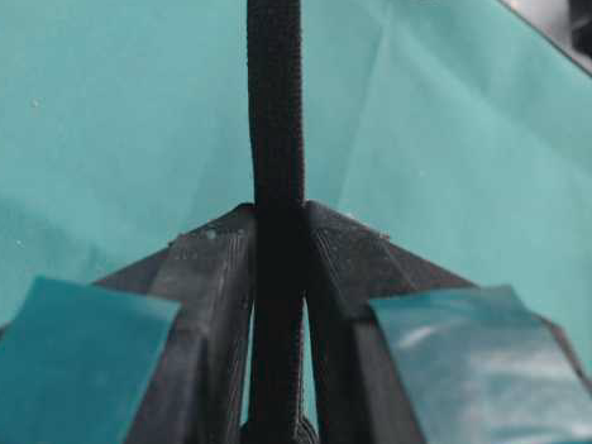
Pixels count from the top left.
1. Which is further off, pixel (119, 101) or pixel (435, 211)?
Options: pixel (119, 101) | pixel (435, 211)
pixel (435, 211)
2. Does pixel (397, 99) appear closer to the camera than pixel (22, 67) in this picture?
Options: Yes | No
No
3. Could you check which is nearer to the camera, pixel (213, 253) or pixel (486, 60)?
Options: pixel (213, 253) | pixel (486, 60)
pixel (213, 253)
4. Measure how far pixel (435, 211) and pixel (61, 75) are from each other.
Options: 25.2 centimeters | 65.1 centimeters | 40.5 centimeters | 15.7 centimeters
25.2 centimeters
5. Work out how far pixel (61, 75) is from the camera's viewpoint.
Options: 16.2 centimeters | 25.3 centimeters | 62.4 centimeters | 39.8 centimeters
39.8 centimeters
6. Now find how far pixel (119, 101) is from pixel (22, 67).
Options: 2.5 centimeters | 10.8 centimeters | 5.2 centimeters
5.2 centimeters
